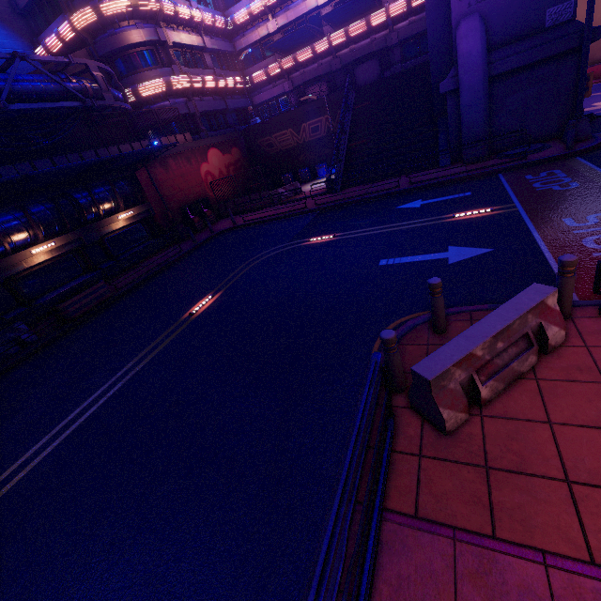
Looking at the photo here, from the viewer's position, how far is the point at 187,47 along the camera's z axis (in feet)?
80.9

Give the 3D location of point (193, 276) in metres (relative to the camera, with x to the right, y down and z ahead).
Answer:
(-4.89, -1.10, 13.80)

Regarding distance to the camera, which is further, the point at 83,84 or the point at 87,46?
the point at 87,46

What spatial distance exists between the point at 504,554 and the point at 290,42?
34.3 m

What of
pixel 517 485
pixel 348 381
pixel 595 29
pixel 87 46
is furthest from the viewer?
pixel 87 46

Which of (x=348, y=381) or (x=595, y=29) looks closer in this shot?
(x=348, y=381)

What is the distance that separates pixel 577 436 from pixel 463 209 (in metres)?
9.26

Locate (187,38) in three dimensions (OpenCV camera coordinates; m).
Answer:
(-9.15, -21.22, 24.30)

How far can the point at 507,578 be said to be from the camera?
8.52 ft

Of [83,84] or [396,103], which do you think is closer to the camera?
[83,84]

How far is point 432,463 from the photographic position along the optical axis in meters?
3.59

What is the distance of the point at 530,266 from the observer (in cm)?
670

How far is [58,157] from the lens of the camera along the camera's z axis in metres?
15.8

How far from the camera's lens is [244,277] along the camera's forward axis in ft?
38.2

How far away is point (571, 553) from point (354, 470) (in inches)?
80.5

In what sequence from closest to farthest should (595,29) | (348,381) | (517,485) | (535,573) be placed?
(535,573) → (517,485) → (348,381) → (595,29)

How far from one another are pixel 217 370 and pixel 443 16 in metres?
21.6

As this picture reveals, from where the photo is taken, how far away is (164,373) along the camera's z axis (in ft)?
24.5

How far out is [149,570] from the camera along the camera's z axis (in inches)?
146

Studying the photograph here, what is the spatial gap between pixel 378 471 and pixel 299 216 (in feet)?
52.1

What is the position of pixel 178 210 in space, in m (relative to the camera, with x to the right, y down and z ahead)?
(-9.03, -6.66, 22.31)

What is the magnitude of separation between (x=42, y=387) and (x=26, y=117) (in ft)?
53.3

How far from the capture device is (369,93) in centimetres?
2348
